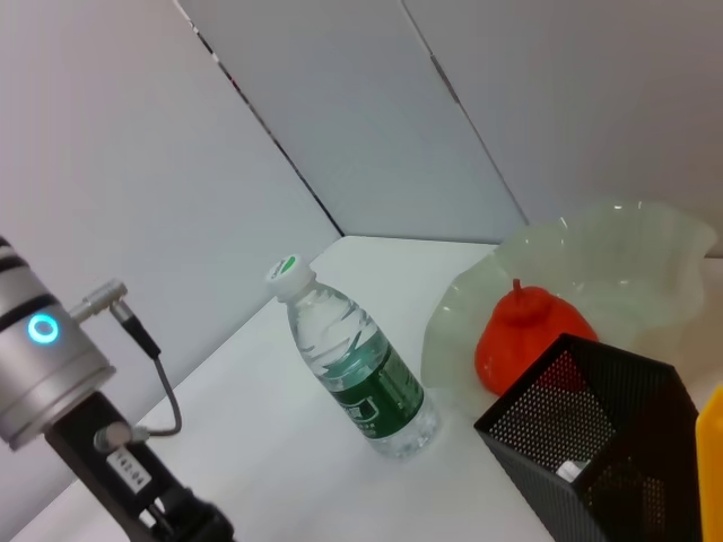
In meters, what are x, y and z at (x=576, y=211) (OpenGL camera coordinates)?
(0.171, 0.050, -0.567)

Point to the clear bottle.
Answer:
(353, 365)

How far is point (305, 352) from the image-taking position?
495 mm

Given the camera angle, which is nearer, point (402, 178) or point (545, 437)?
point (545, 437)

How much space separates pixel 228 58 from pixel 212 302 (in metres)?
0.321

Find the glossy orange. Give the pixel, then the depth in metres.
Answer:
[529,335], 0.471 metres

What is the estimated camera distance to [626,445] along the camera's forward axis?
11.51 inches

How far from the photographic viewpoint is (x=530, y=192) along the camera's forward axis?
2.045 feet

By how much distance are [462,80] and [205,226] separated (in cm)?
45.8

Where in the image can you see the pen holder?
(599, 435)

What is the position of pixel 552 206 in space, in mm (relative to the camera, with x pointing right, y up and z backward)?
(164, 60, -613)

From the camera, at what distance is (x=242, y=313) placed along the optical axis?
0.957 m

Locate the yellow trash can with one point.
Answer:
[712, 451]

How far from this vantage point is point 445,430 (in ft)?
1.735

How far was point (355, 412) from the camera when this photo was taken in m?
0.508

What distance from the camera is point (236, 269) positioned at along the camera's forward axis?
0.946 meters

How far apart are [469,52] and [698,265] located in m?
0.245

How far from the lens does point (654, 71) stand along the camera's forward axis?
0.445 meters

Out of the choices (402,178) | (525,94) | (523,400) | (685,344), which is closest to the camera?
(523,400)

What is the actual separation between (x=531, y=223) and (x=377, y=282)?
0.223m

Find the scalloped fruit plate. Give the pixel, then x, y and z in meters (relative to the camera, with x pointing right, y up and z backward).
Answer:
(665, 261), at (0.213, 0.008, -0.495)
